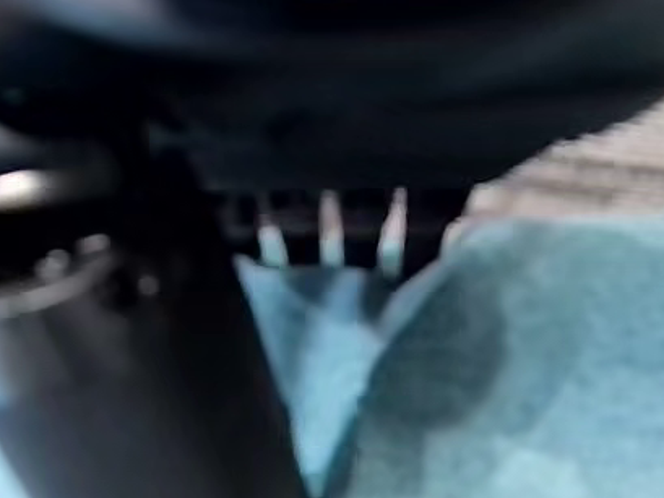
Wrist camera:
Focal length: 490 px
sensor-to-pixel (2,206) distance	6 centimeters
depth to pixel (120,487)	7 centimeters
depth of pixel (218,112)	6 centimeters
